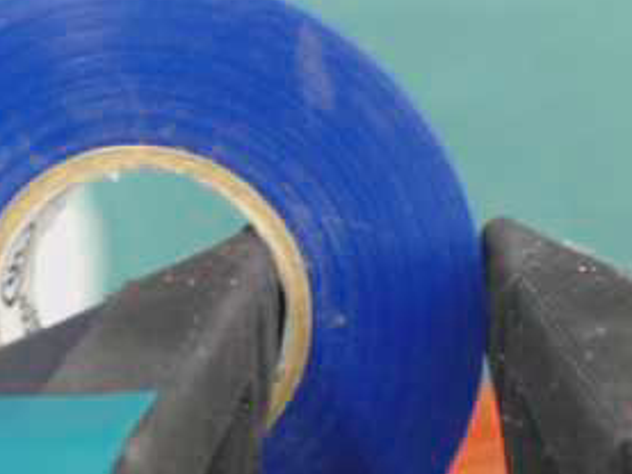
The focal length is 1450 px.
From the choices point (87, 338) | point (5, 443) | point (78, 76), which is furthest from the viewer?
point (78, 76)

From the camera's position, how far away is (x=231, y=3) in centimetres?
14.2

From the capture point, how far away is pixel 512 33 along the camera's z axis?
25.4 cm

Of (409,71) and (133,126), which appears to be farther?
(409,71)

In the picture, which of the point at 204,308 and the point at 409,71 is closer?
the point at 204,308

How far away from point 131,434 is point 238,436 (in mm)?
42

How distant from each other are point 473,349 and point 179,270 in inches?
1.24

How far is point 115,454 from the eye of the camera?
94mm

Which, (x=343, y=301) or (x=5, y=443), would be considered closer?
(x=5, y=443)

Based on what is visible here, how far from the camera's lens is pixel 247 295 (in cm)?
13.5

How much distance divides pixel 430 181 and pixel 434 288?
0.43 inches

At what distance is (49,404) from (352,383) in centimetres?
5.2

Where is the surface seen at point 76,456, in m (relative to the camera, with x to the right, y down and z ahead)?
(-0.016, 0.014, 0.095)

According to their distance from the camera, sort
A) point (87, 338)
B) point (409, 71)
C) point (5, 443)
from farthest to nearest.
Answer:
1. point (409, 71)
2. point (87, 338)
3. point (5, 443)

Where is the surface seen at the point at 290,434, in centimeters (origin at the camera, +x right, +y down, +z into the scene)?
(-0.3, 2.0, 14.9)

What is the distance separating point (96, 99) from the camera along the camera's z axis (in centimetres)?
14.3

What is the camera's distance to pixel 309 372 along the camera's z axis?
14.8 centimetres

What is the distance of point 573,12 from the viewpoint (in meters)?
0.254

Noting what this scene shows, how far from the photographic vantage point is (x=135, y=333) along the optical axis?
12.3 cm

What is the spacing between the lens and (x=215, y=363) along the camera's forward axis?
0.122 meters

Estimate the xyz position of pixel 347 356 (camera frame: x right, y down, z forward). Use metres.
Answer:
(0.003, 0.012, 0.148)

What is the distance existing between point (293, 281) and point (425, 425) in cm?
2.0
